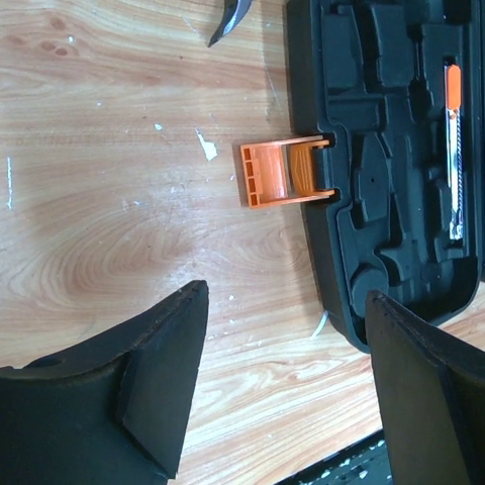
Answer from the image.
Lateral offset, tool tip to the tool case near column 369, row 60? Roughly 4.7 cm to the right for the tool case near column 369, row 60.
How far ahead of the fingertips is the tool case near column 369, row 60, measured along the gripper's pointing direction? The tool case near column 369, row 60 is 16.1 cm ahead.
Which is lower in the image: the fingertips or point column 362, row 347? In the image, point column 362, row 347 appears lower than the fingertips.
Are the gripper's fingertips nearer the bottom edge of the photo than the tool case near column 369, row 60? Yes.
